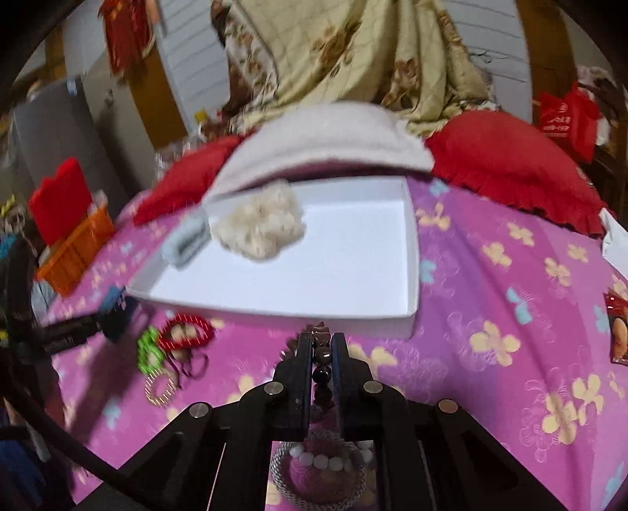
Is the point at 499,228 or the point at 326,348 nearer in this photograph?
the point at 326,348

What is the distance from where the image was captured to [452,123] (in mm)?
344

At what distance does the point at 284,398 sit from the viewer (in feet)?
0.245

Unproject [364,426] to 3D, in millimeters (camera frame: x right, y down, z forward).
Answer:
(15, 45, 63)

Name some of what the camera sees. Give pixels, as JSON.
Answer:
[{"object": "dark bead bracelet", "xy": [322, 358]}]

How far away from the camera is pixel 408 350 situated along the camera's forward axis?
0.159 m

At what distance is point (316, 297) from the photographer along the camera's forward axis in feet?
0.699

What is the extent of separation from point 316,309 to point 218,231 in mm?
177

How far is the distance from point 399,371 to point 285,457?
96 millimetres

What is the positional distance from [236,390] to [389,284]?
0.154 metres

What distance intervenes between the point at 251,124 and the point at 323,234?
2.319 feet

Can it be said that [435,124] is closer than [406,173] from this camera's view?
No

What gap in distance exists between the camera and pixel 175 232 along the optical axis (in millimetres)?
304

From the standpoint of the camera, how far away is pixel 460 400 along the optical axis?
0.122m

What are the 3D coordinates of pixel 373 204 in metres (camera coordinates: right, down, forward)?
(0.076, -0.099, 0.303)

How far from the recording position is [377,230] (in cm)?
26.1

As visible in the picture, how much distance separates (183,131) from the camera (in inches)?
40.62

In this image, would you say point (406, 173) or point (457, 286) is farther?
point (406, 173)
